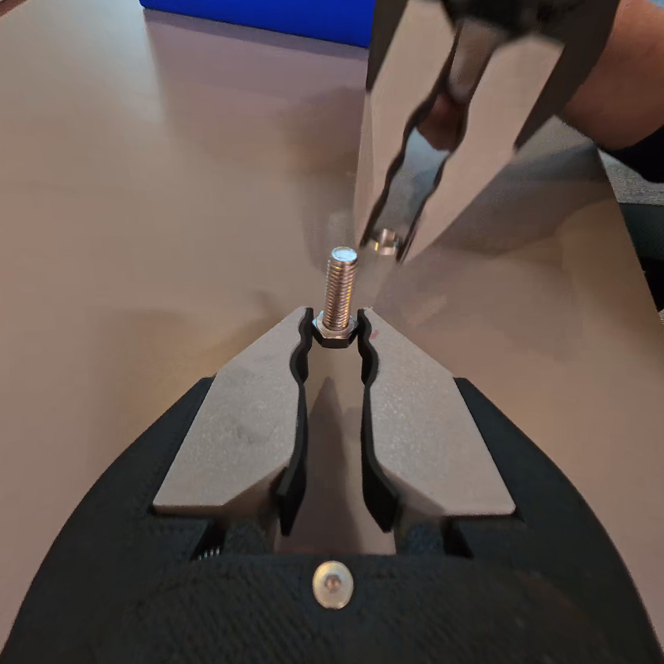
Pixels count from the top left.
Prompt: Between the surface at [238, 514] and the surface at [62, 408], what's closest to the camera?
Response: Looks like the surface at [238, 514].

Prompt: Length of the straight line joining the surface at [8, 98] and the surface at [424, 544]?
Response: About 420 mm, straight-line.

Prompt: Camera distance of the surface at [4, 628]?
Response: 123 mm from the camera.

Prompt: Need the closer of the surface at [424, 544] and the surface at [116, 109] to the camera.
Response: The surface at [424, 544] is closer.

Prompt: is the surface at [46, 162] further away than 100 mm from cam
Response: yes

